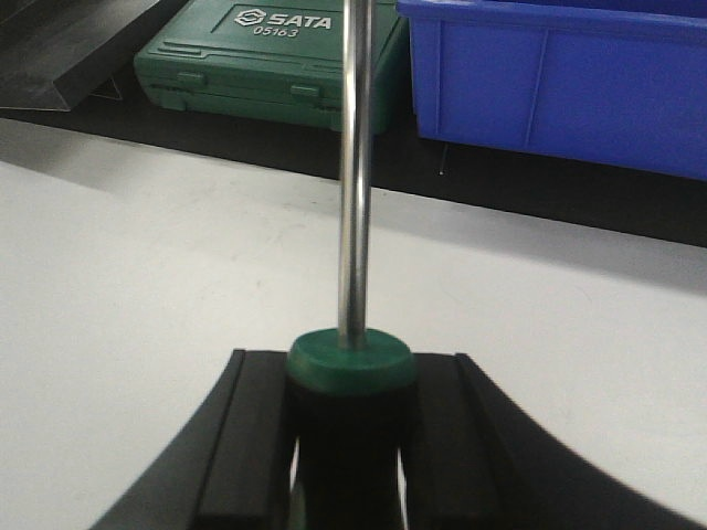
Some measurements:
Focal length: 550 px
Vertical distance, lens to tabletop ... 459 mm
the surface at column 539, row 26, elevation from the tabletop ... 201 mm
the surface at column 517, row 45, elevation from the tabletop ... 177 mm
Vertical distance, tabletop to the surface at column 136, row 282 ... 0 mm
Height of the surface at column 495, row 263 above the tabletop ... 0 mm
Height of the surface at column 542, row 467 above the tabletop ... 382 mm
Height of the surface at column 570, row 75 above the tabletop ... 150 mm
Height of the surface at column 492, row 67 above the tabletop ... 149 mm
